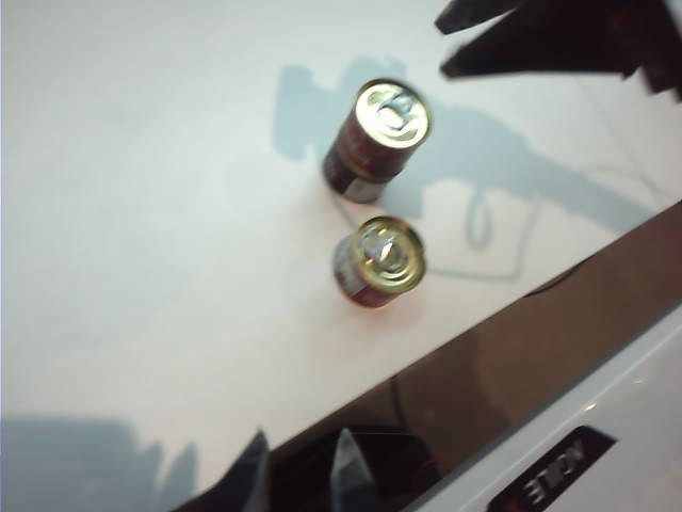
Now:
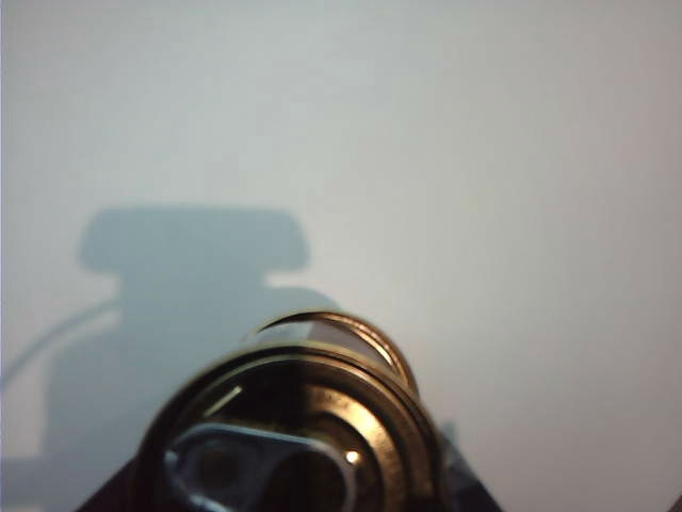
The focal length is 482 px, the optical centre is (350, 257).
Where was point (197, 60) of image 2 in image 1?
[337, 29]
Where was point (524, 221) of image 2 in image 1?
[470, 145]
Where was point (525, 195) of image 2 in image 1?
[472, 135]
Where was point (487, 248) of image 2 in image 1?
[451, 149]
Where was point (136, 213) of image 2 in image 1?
[298, 73]
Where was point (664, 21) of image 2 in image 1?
[544, 95]
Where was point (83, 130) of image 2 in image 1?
[283, 34]
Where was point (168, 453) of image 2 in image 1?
on the gripper
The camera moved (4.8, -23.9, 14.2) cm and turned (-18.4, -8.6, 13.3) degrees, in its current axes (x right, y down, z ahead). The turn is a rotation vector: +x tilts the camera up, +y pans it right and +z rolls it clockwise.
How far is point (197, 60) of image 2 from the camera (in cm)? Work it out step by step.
In image 1: (337, 29)
Lens distortion: small
With the camera's turn undone = (337, 29) rotated by (18.4, 8.6, -13.3) degrees = (329, -199)
Parallax in y = -199 − 60 = -259 px
Pixels from centre = -199 − 257 = -456 px
Depth = (focal length × move down − pixels from centre × move ahead) / parallax = (482 × (-23.9) − (-456) × 14.2) / (-259) = (-11519.8 − (-6475.2)) / (-259) = -5044.6 / (-259) = 19.5 cm
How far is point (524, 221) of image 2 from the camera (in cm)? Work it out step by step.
In image 1: (470, 145)
Lens distortion: small
With the camera's turn undone = (470, 145) rotated by (18.4, 8.6, -13.3) degrees = (520, -90)
Parallax in y = -90 − 221 = -311 px
Pixels from centre = -90 − 257 = -347 px
Depth = (focal length × move down − pixels from centre × move ahead) / parallax = (482 × (-23.9) − (-347) × 14.2) / (-311) = (-11519.8 − (-4927.4)) / (-311) = -6592.4 / (-311) = 21.2 cm
